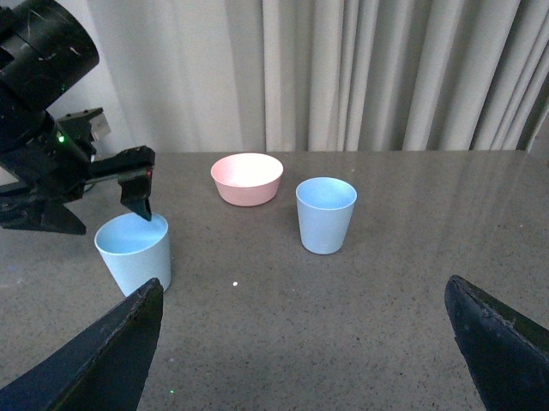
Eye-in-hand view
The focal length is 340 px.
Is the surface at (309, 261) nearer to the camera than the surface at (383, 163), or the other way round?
surface at (309, 261)
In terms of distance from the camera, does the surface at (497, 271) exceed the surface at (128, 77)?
Nope
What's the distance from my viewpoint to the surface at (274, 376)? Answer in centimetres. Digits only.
31.7
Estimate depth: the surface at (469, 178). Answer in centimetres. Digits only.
64.1
